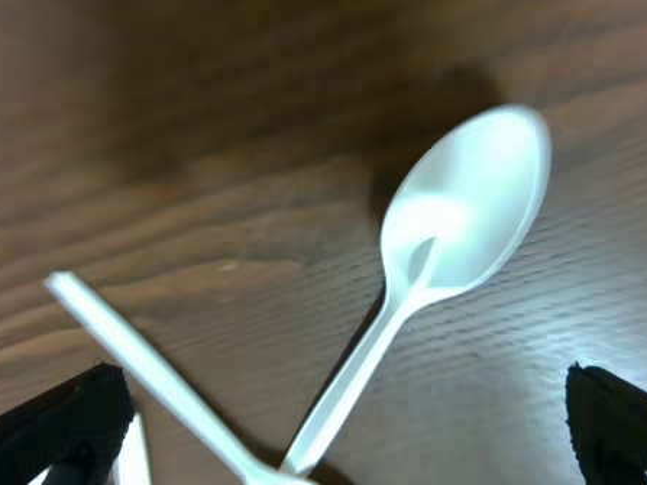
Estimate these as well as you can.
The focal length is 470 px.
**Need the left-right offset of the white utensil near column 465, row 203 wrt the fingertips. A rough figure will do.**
Right by 4cm.

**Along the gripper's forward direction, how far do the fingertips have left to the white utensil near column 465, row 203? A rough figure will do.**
Roughly 5cm.

